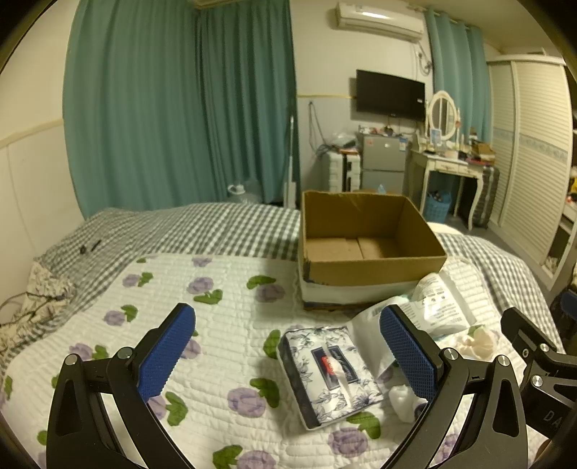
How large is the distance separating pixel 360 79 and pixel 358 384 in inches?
86.89

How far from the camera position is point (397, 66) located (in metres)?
1.448

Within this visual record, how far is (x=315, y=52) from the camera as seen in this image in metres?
1.509

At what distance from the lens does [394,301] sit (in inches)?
10.62

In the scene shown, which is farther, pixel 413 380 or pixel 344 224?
pixel 344 224

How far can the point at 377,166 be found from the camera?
166.7 cm

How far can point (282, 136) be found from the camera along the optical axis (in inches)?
79.61

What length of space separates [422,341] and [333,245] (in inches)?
15.07

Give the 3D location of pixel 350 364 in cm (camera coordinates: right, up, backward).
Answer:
(6.9, -13.1, -20.7)

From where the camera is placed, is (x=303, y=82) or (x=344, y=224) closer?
(x=344, y=224)

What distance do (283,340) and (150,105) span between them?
1572 millimetres

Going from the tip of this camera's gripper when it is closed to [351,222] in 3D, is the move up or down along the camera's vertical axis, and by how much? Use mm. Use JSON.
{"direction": "up", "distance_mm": 75}

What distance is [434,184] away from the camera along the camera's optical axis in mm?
1888

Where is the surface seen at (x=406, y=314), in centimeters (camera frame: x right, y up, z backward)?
(14.9, -8.9, -23.7)

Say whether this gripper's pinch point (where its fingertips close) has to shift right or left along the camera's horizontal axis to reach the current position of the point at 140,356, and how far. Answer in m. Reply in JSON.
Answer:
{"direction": "left", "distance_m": 0.053}

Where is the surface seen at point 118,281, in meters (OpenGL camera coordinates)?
(-0.348, -0.080, -0.360)

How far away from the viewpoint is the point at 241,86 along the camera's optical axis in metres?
1.741

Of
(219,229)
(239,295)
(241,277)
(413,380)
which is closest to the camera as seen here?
(413,380)

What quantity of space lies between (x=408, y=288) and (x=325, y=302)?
130 millimetres

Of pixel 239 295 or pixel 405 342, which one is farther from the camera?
pixel 239 295

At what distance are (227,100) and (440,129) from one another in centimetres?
216.0

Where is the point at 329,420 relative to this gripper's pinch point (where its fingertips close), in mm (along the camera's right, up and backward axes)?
(40, -129, -24)

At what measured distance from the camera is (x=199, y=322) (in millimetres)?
302

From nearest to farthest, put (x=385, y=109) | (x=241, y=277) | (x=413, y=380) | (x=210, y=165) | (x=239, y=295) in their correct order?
1. (x=413, y=380)
2. (x=239, y=295)
3. (x=241, y=277)
4. (x=385, y=109)
5. (x=210, y=165)

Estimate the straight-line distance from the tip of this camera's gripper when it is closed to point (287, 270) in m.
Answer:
0.272

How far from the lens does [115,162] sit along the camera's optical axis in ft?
2.875

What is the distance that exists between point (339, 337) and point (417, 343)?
0.188 meters
